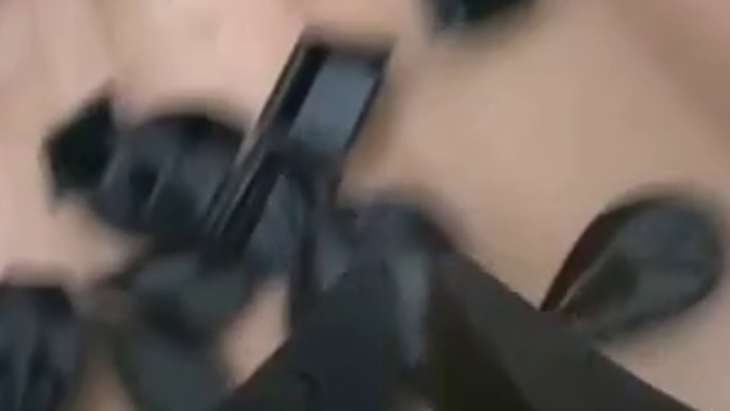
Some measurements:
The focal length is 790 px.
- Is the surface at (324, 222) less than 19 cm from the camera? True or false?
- False.
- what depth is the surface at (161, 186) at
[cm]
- 42.5 cm.
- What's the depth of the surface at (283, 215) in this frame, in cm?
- 39.6 cm.
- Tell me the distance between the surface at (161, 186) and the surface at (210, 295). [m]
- 0.072 m.
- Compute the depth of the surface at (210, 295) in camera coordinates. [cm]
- 39.4 cm.
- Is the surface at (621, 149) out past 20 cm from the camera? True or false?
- True.
